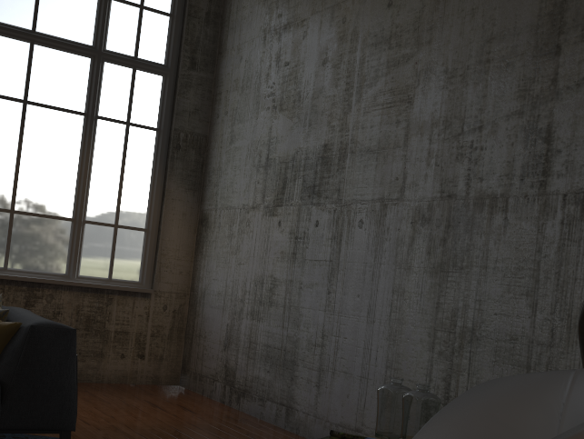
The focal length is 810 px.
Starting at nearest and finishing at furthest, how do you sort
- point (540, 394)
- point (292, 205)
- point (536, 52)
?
point (540, 394) → point (536, 52) → point (292, 205)

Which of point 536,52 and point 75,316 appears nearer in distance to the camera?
point 536,52

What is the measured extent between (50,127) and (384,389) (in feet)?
15.3

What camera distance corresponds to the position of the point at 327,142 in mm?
6562

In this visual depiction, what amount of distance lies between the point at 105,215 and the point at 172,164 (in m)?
0.87

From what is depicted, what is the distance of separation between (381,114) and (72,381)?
117 inches

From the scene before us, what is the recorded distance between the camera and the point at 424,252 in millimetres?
5345

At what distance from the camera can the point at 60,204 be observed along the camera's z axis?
783cm

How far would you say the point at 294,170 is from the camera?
6.94m

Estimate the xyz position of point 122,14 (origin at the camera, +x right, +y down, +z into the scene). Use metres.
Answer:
(-1.69, -2.03, 8.19)

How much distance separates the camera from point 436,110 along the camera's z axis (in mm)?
5456

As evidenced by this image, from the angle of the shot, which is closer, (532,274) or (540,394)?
(540,394)

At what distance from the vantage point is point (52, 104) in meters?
7.81

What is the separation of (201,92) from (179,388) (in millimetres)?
3081

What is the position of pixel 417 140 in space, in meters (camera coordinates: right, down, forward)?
(0.86, -0.54, 5.58)

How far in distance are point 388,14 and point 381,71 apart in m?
0.43

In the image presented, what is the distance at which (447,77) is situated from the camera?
541cm

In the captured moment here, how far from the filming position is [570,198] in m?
4.38

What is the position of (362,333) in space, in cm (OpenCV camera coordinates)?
(51, 82, 579)

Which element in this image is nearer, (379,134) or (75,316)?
(379,134)

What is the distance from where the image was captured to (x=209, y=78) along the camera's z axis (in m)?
8.59

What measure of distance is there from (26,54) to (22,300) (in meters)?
2.31

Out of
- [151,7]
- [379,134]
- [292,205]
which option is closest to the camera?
[379,134]
